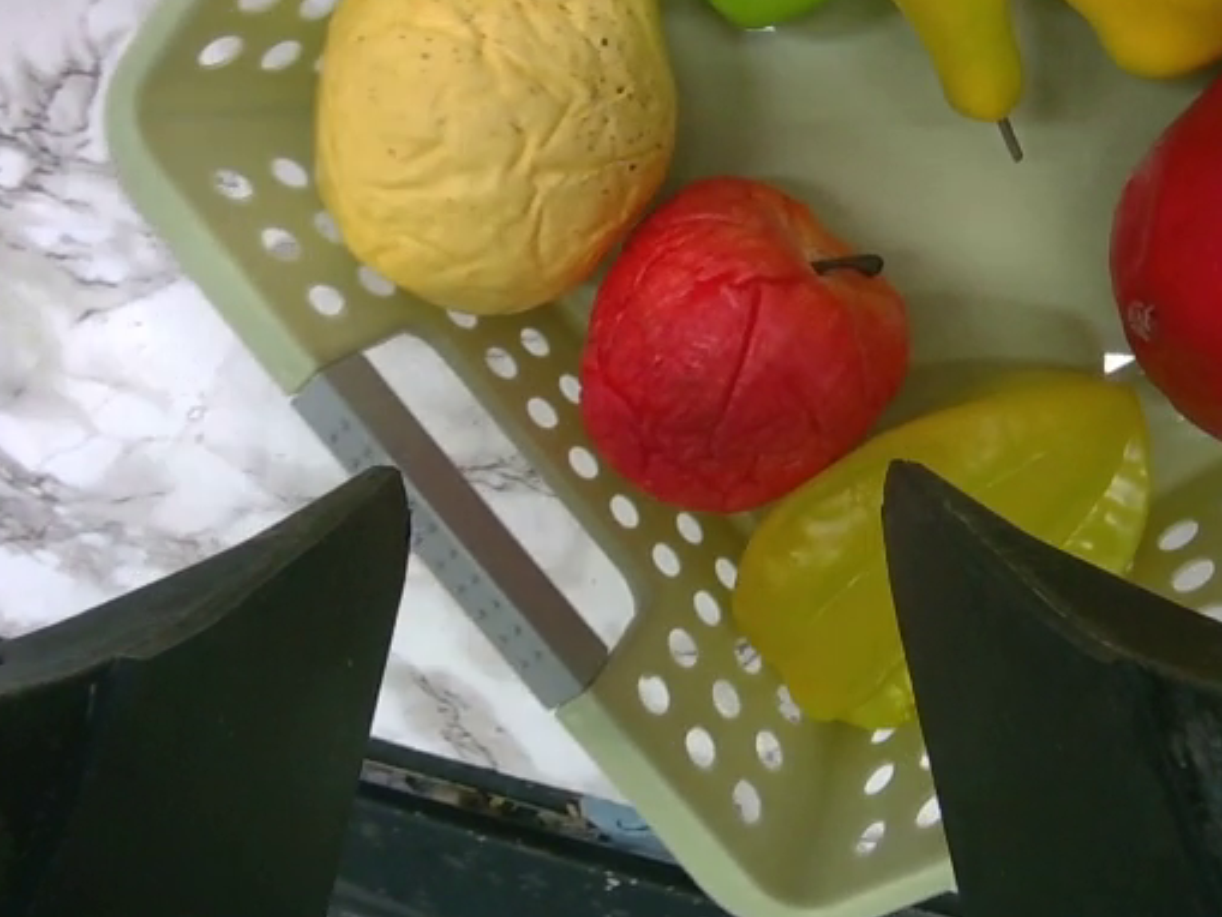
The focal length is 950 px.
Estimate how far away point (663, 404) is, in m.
0.179
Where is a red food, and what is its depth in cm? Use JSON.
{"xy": [740, 368], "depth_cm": 17.3}
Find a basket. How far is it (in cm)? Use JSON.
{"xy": [805, 824], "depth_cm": 19.5}
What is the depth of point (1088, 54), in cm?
19.1
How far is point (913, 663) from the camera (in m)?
0.129
